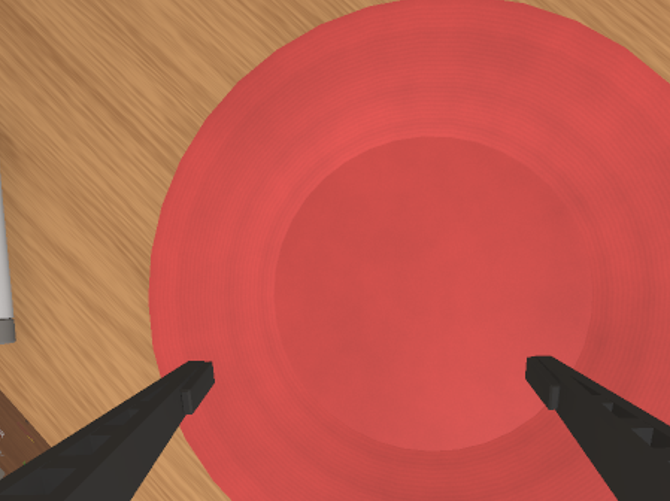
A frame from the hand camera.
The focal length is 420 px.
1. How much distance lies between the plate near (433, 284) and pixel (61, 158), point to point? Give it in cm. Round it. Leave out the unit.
20
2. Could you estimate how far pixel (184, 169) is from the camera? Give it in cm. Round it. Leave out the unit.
19
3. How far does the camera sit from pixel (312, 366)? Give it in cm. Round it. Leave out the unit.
19
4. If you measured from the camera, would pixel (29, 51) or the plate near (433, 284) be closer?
plate near (433, 284)
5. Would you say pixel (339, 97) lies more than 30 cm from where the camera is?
no
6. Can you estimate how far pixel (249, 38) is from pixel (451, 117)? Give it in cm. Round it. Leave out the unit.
11
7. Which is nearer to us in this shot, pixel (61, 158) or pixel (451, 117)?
pixel (451, 117)
